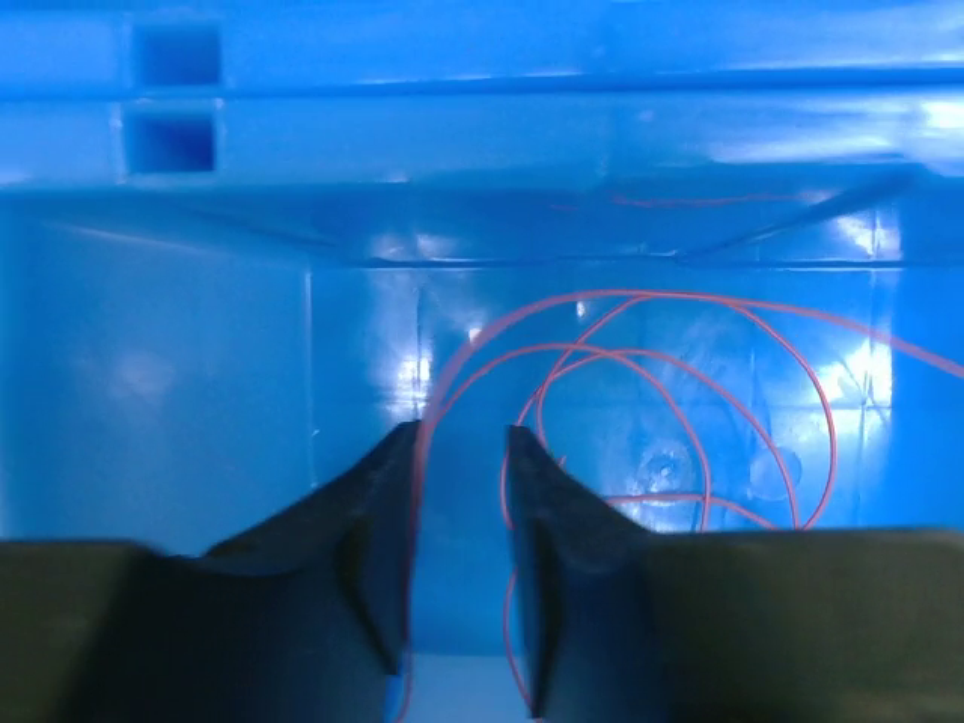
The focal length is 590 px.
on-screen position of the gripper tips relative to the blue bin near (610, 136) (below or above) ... below
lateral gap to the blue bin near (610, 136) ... right: 2.0 cm
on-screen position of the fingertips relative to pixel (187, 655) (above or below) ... above
